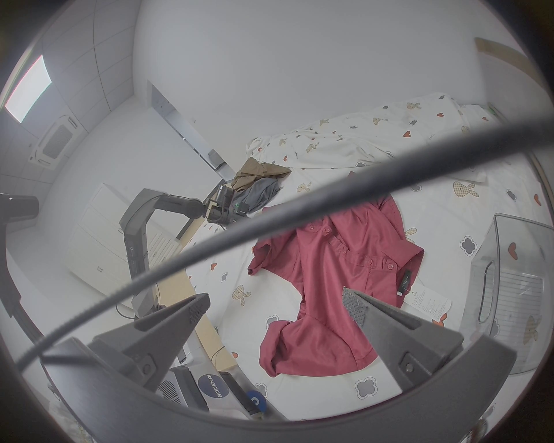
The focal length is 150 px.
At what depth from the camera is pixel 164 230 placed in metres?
2.465

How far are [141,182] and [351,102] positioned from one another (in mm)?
3638

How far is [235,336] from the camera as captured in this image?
1.317ft

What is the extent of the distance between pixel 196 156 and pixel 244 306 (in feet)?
12.304

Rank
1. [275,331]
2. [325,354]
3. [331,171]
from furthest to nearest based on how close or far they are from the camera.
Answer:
[331,171]
[275,331]
[325,354]

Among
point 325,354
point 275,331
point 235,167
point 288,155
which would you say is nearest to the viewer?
point 325,354

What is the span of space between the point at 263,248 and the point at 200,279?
0.481 m

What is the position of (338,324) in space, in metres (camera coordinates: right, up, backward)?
(0.130, -0.214, -0.265)

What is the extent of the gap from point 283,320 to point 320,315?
4.44 inches

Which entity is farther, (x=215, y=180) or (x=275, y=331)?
(x=215, y=180)

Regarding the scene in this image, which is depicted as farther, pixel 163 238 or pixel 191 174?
pixel 191 174

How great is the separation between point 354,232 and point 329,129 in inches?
30.84

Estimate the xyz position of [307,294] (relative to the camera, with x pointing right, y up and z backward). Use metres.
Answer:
(0.073, -0.169, -0.329)

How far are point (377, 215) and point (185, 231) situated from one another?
3.461 m

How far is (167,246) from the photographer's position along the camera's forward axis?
7.713 feet

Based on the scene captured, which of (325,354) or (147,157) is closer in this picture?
(325,354)

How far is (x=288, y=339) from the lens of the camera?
0.278m

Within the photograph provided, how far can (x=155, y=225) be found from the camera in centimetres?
226.0

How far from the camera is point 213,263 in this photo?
74.7 centimetres

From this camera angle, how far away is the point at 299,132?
40.17 inches

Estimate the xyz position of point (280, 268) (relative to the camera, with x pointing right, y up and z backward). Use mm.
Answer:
(13, -149, -473)

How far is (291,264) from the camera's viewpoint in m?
0.458

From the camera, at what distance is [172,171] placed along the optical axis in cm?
280.3
